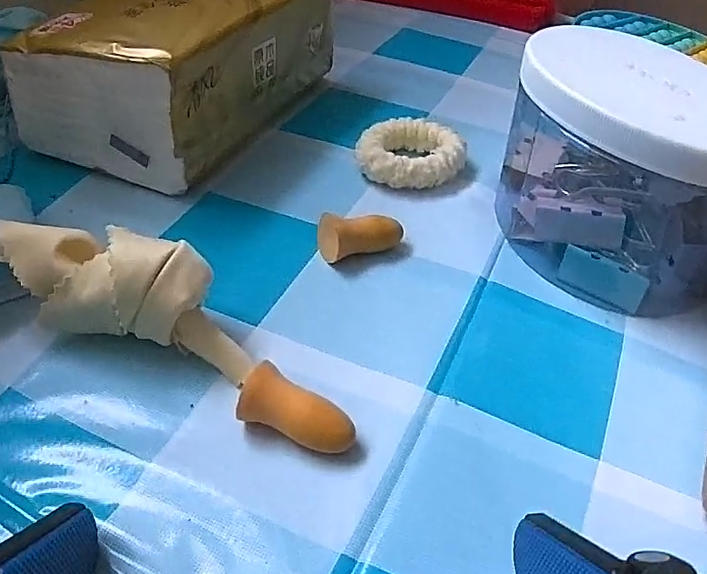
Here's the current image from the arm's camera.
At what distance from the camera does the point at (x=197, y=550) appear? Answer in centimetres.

Roughly 14.4cm.

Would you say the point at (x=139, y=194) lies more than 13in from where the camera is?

No.

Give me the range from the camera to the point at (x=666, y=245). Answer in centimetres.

Roughly 20.1cm.

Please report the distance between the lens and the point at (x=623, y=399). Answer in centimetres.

Roughly 19.0cm.

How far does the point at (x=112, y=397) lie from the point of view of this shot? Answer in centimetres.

Roughly 17.6cm.

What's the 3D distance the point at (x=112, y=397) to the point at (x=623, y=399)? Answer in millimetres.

Roughly 156mm.

